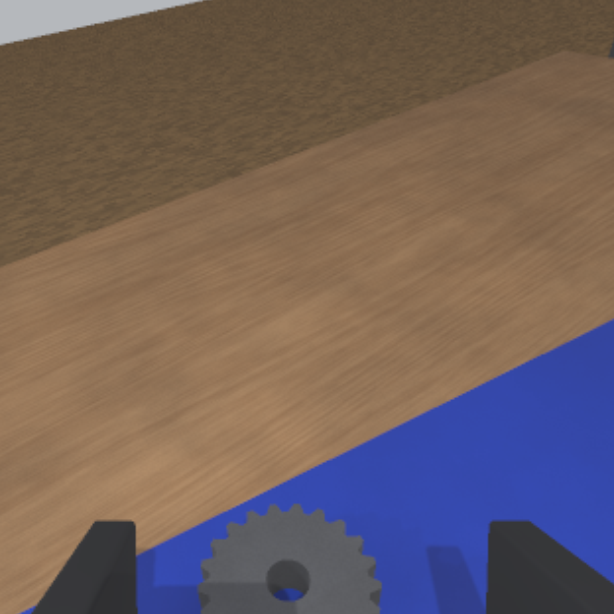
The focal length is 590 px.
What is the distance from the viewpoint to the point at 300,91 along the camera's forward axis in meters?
2.804

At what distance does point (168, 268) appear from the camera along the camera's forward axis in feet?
1.045

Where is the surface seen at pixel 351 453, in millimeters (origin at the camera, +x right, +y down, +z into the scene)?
(16, 53, 211)

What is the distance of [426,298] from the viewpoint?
29.3 centimetres

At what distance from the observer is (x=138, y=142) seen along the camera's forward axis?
7.704 feet

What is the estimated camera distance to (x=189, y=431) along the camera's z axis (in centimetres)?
22.1

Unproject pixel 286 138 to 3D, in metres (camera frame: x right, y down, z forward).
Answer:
(-0.087, -0.645, 2.326)

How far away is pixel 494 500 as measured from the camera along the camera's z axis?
196 mm

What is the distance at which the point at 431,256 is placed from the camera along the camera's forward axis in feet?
1.065

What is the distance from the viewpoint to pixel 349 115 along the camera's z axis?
2.517 m

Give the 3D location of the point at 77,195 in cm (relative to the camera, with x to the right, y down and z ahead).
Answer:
(-78.5, -38.1, 196.0)

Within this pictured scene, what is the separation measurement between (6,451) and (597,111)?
48.6cm

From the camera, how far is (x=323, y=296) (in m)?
0.296

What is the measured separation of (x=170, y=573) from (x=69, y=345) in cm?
13.3
